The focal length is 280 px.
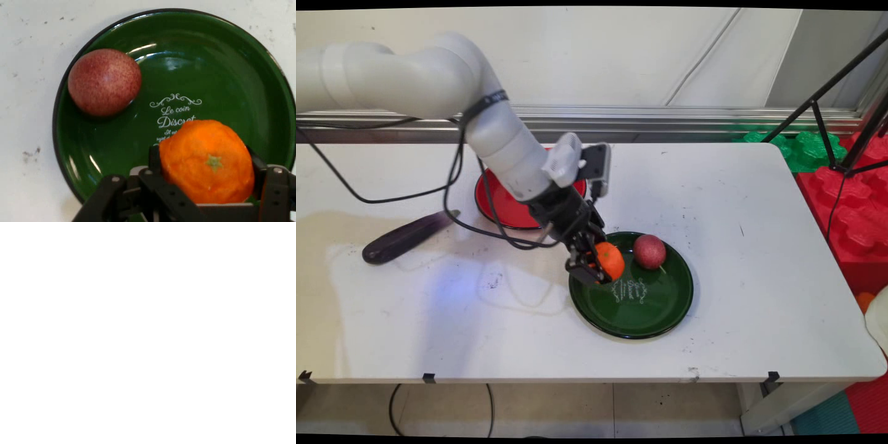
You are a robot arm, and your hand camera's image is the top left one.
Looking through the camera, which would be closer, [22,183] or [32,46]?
[22,183]

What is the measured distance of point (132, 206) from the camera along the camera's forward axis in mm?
133

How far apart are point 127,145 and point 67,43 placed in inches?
5.15

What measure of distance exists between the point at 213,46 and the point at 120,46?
99mm

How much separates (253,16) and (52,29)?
0.738 feet

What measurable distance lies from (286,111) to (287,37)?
3.81 inches

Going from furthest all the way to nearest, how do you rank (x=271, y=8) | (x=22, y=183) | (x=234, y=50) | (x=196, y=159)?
(x=271, y=8) > (x=234, y=50) > (x=22, y=183) > (x=196, y=159)

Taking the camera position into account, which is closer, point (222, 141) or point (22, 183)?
point (222, 141)

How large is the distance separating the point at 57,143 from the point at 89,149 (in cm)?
3.4

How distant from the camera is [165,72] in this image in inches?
11.81

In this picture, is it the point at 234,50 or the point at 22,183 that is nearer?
the point at 22,183

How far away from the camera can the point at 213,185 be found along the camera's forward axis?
0.142 m

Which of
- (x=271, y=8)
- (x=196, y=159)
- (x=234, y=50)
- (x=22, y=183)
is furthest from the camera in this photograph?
(x=271, y=8)

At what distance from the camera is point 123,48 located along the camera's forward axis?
295 mm

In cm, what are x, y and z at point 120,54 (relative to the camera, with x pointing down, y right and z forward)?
(-5.0, -2.5, 25.1)

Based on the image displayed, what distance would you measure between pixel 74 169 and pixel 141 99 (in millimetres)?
97

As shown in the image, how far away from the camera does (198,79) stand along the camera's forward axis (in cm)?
29.9

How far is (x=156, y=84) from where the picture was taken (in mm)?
297

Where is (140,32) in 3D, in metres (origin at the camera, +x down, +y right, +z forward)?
(-0.082, -0.009, 0.292)

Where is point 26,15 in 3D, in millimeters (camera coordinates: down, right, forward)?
(-106, -135, 314)

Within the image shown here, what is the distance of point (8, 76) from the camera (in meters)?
0.296

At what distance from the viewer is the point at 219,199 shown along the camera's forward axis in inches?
5.49

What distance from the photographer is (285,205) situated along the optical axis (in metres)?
0.105
